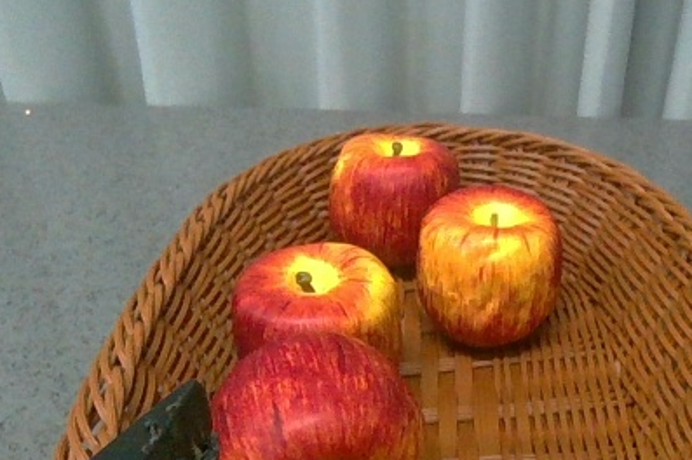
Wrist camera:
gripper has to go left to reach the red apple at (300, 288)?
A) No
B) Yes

B)

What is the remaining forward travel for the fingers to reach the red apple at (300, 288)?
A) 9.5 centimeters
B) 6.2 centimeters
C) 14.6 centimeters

C)

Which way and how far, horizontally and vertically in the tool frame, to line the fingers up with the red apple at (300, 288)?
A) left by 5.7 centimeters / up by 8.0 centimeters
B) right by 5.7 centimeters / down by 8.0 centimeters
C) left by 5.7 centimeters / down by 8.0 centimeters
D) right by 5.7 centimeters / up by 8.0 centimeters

C)

